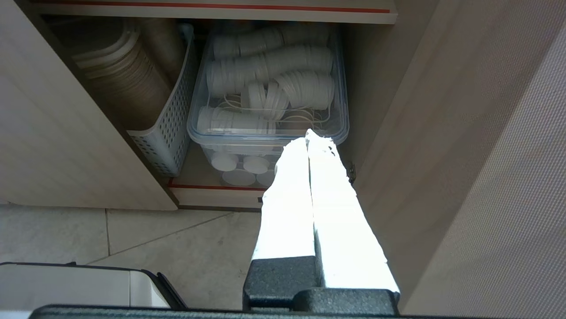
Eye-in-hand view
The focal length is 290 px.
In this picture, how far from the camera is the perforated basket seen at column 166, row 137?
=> 62.9 cm
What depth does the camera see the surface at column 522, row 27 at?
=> 18.8 cm
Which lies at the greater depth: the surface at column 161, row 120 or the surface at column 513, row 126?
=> the surface at column 161, row 120
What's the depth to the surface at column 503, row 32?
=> 20.4 cm
